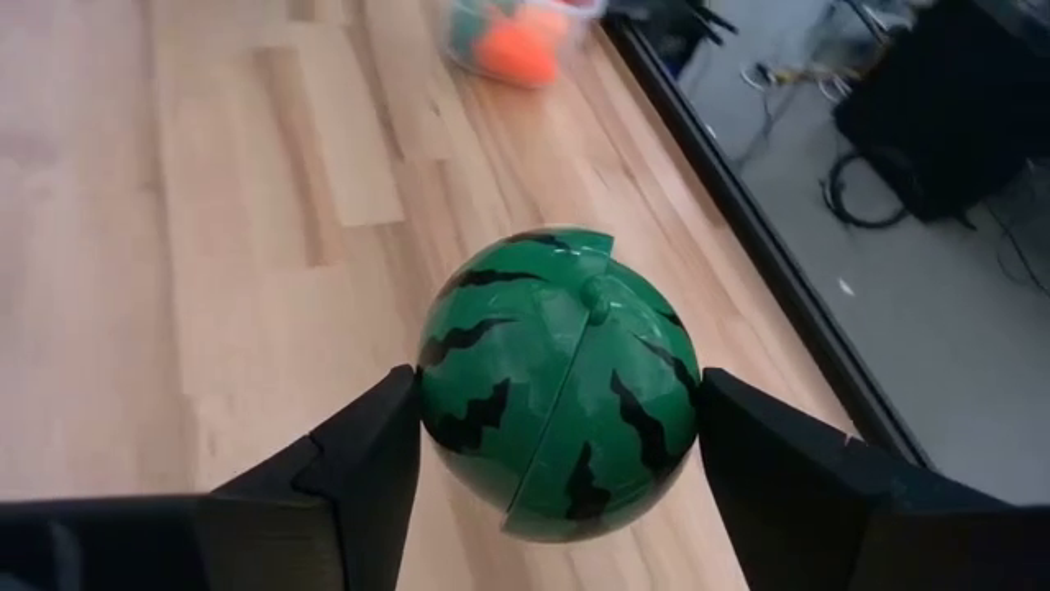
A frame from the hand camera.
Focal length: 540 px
| the striped ball at (558, 381) depth value | 0.089 m |
| the striped ball at (558, 381) width across | 0.051 m |
